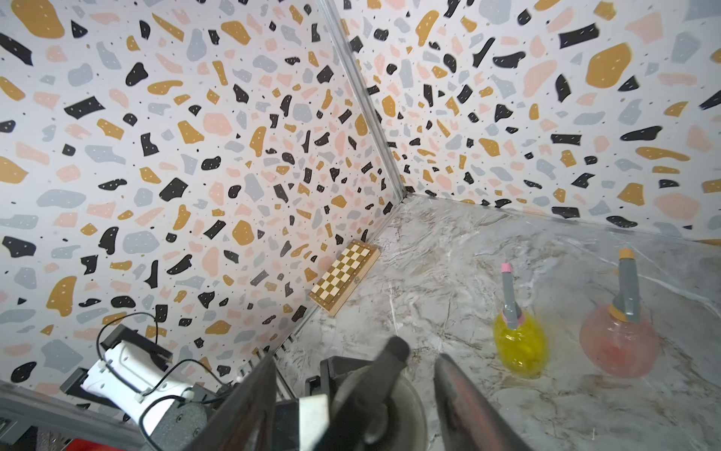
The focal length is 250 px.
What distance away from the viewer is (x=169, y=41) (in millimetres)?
534

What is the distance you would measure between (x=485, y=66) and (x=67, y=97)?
82.3cm

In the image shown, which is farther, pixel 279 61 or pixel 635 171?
pixel 279 61

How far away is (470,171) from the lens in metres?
0.75

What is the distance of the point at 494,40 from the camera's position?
1.672 ft

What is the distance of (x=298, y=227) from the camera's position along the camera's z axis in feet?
2.62

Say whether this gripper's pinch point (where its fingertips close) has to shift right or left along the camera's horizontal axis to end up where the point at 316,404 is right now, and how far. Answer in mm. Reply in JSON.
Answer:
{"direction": "left", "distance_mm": 29}

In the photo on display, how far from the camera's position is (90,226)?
506mm

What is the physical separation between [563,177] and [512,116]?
0.593 feet

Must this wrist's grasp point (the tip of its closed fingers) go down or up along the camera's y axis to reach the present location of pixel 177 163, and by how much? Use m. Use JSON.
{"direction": "up", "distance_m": 0.180}

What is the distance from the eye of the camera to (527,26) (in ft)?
1.52

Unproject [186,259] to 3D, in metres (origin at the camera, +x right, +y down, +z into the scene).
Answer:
(-0.416, 0.083, 0.624)

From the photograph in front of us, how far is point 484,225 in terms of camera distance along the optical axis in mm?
729

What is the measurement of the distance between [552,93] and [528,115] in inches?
2.26

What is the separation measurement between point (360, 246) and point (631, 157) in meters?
0.67

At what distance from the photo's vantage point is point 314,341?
2.357 feet

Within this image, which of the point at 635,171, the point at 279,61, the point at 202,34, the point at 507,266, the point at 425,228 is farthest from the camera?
the point at 425,228

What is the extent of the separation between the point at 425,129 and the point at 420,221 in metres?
0.28

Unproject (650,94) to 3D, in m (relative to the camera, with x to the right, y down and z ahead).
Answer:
(0.488, -0.198, 0.416)

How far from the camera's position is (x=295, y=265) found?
2.679 feet

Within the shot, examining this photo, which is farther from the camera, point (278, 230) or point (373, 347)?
point (278, 230)

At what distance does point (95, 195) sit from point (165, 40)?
1.083 ft

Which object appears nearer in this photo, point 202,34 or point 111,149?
point 111,149

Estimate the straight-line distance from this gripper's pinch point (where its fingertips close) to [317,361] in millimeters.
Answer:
649

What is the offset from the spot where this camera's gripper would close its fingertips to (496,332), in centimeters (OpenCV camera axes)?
(24.8, 12.6, 34.9)

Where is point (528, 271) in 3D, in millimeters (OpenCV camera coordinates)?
(401, 103, 583)

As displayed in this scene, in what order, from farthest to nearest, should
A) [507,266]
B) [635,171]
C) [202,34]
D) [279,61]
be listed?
[279,61] → [202,34] → [635,171] → [507,266]
